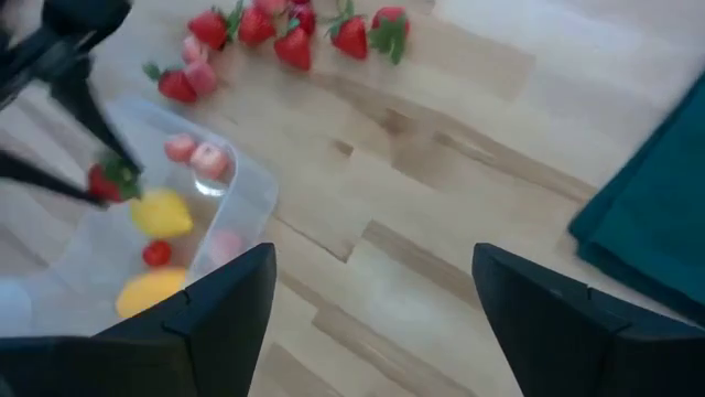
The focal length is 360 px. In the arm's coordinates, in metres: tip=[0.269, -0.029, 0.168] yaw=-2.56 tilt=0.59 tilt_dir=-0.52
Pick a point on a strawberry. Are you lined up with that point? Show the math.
Strawberry: pixel (106, 182)
Spot straight below the gripper: (432, 256)
Gap right in the image ≈ -0.204 m
Gap up in the image ≈ 0.049 m
Image right, in the arm's axes = (cos(yaw), sin(yaw)) = (cos(-2.56), sin(-2.56)) = (-0.836, -0.549)
Image up, in the arm's axes = (-sin(yaw), cos(yaw)) = (0.549, -0.836)
Move = gap right × image right + gap up × image up = -0.204 × (-0.836, -0.549) + 0.049 × (0.549, -0.836) = (0.197, 0.071) m
Goal = tip + move = (0.269, -0.029) + (0.197, 0.071) = (0.466, 0.042) m
Length of the move = √(0.197² + 0.071²) = 0.209 m
Lined up (within 0.02 m)? 0.209 ≥ 0.02, so no
